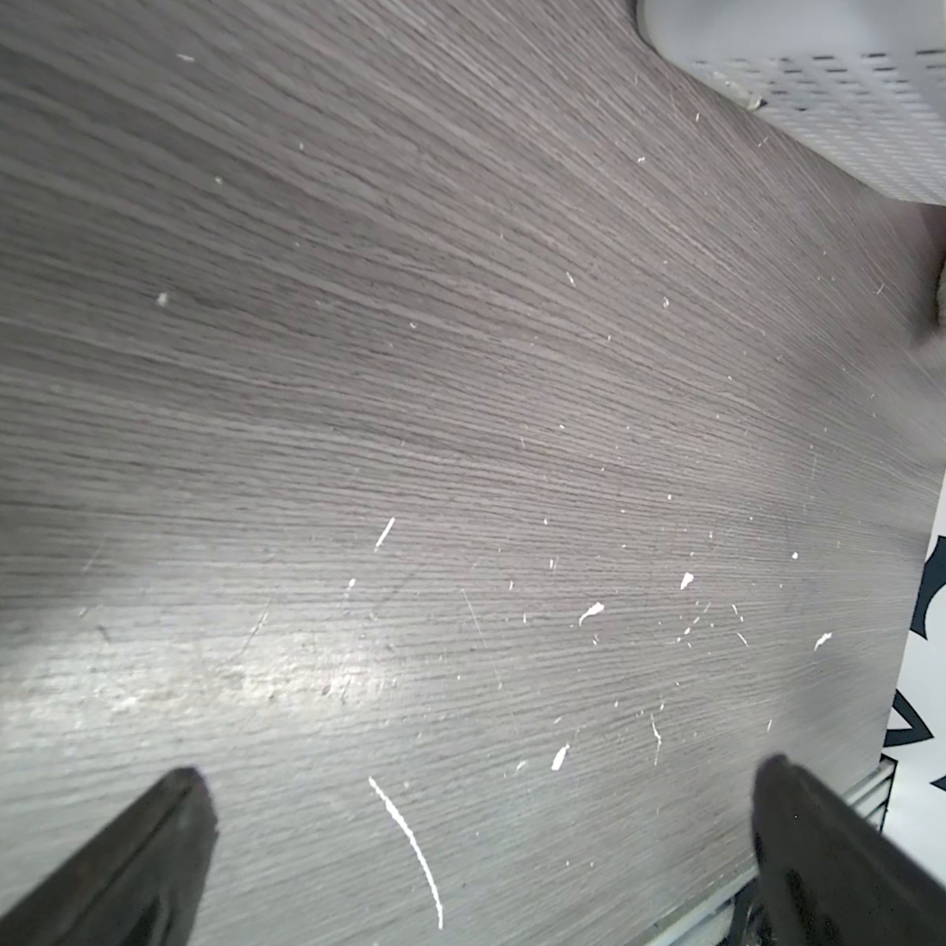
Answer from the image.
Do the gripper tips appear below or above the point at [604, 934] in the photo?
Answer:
above
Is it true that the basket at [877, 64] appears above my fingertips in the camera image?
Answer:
yes
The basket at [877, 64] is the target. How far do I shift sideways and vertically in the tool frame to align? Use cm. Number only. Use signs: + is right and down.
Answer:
(12.4, -11.4)
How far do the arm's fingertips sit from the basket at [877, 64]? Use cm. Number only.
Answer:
22.3
